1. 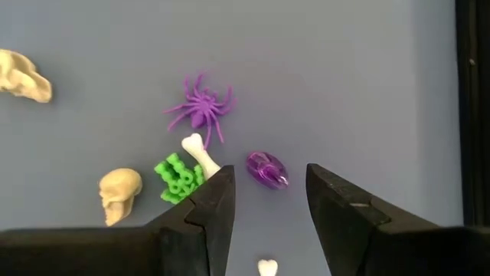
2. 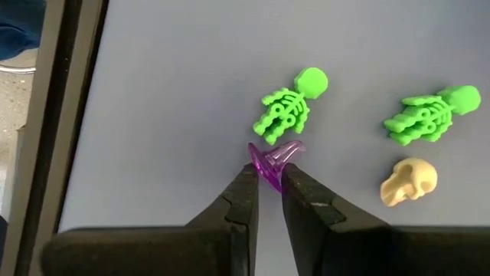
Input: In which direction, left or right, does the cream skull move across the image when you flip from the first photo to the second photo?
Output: Right.
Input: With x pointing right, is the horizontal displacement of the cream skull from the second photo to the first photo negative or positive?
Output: Negative.
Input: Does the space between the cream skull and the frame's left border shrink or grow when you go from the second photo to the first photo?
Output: Shrink.
